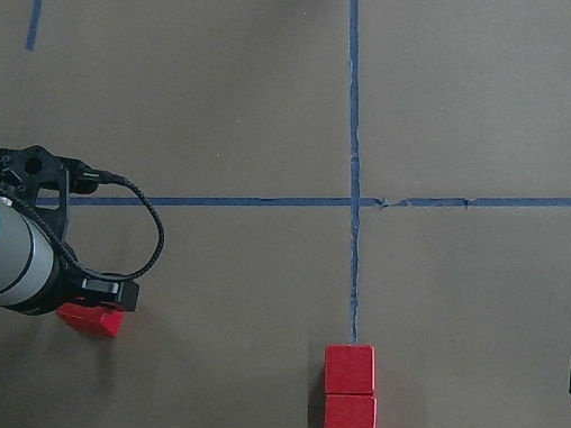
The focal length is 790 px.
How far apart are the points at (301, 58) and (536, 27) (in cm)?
29.7
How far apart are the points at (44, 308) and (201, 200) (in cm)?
27.1
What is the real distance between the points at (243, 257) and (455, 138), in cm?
28.8
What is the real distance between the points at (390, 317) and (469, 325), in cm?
8.6
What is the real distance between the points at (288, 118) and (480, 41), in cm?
26.1
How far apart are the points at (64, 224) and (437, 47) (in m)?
0.532
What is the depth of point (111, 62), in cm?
96.3
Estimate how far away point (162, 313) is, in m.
0.853
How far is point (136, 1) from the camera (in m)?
0.994
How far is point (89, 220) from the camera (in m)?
0.887
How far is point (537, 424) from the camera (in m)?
0.813
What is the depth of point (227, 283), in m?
0.862
